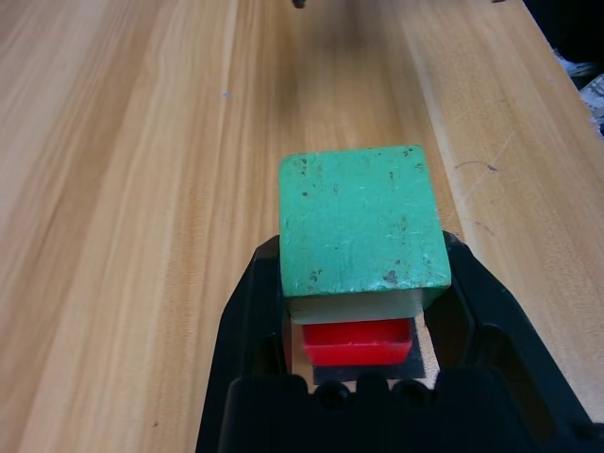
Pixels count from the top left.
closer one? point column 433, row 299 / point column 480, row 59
point column 433, row 299
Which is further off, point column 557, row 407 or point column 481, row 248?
point column 481, row 248
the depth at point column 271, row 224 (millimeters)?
about 211 mm
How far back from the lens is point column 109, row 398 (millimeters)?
about 173 mm
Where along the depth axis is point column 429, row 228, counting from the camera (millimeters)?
about 91 mm
